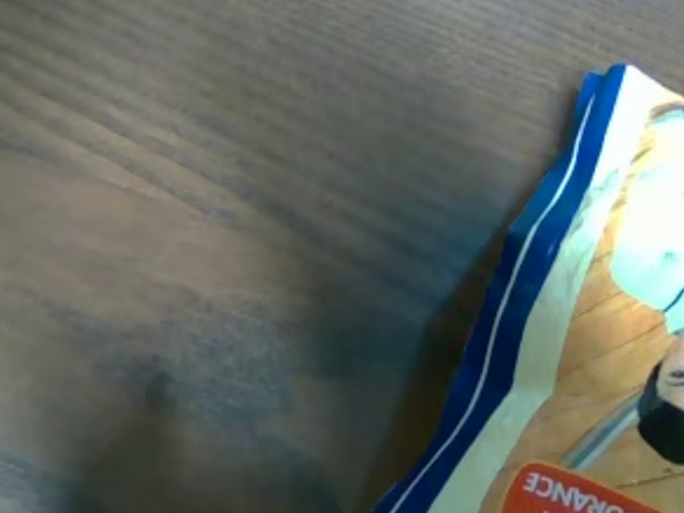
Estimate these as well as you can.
Prompt: How far is the point at x=277, y=476 from where the picture was taken? [cm]
Response: Relative to the camera, the point at x=277, y=476 sits at a depth of 16.8 cm.

Prompt: Judging from the image, how far is the point at x=357, y=132 from the point at x=411, y=286? [cm]
Response: The 3D distance between the point at x=357, y=132 and the point at x=411, y=286 comes to 4.4 cm.

Prompt: How far does the camera sit from the point at x=539, y=176? [cm]
Response: In this image, the depth of the point at x=539, y=176 is roughly 20.4 cm.

Prompt: Which one is less deep in the scene, the point at x=612, y=486 or the point at x=411, y=286?
Response: Comparing how far the point at x=612, y=486 and the point at x=411, y=286 are from the camera, the nearer is the point at x=612, y=486.

Prompt: What's the camera depth reading for the point at x=69, y=64? [cm]
Response: The point at x=69, y=64 is at a depth of 19.6 cm.

